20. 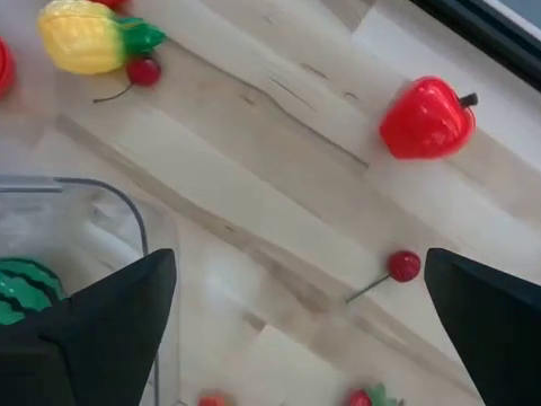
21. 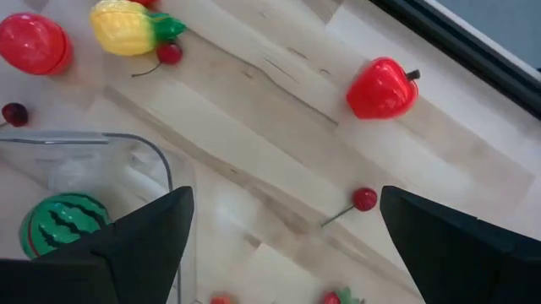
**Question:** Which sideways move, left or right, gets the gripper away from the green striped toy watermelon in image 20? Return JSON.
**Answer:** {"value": "right"}

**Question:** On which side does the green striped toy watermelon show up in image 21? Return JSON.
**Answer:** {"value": "left"}

